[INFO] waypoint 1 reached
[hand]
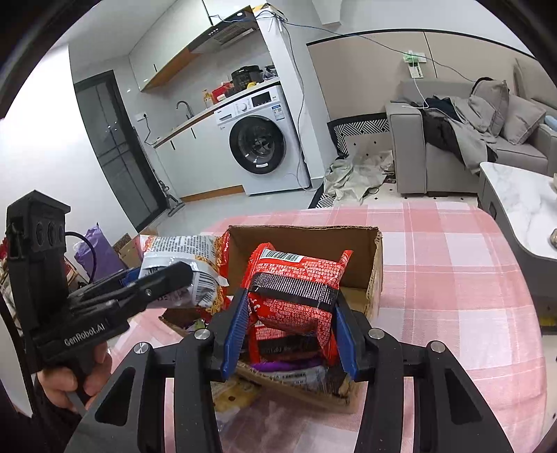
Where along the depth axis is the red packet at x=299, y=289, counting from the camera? approximately 0.11 metres
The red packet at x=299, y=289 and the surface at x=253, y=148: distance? approximately 1.80 metres
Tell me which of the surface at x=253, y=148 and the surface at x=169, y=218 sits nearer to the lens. the surface at x=253, y=148
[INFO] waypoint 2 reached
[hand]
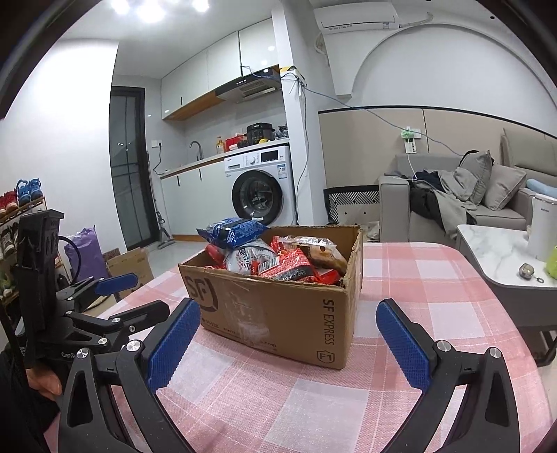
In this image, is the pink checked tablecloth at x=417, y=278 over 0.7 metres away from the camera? no
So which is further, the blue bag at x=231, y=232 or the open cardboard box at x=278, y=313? the blue bag
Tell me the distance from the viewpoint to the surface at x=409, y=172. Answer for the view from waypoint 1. approximately 1.09 metres
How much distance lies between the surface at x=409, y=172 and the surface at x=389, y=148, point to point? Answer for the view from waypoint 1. approximately 0.75 metres
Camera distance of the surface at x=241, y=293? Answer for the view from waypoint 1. approximately 0.11 metres
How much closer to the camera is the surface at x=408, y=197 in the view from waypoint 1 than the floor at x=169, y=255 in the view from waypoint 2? 0.89 metres
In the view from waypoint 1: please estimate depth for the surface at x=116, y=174 approximately 1.72 metres
